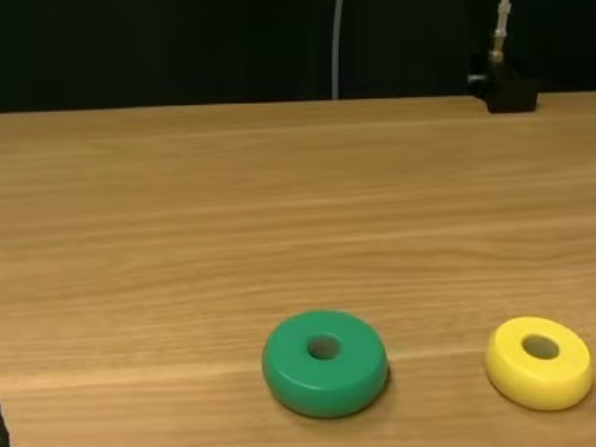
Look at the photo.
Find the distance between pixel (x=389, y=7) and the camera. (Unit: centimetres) 66.1 centimetres
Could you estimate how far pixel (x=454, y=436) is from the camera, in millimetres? 275 millimetres
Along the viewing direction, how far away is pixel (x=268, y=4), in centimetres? 64.4 centimetres
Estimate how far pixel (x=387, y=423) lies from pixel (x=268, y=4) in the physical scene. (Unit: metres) 0.485 metres
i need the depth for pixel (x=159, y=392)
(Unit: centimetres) 29.6 centimetres
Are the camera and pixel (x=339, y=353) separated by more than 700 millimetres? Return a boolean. False
